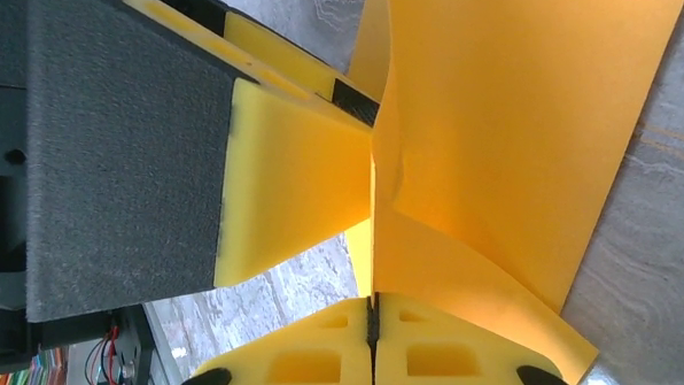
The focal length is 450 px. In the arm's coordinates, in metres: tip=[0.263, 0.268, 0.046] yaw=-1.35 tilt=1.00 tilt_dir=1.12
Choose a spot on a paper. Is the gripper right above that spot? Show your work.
Paper: at (528, 68)
Going straight down, the gripper lands at: (451, 300)
Error right in the picture ≈ 0.021 m
Error up in the picture ≈ 0.054 m
Picture right, in the arm's axes = (cos(yaw), sin(yaw)) = (cos(-1.35), sin(-1.35)) = (0.219, -0.976)
Picture up, in the arm's axes = (-sin(yaw), cos(yaw)) = (0.976, 0.219)
Move = error right × picture right + error up × picture up = 0.021 × (0.219, -0.976) + 0.054 × (0.976, 0.219) = (0.057, -0.009) m
New position = tip + move = (0.263, 0.268) + (0.057, -0.009) = (0.320, 0.259) m
Length of the move = √(0.057² + (-0.009)²) = 0.058 m
Lined up (within 0.02 m)? 0.058 ≥ 0.02, so no
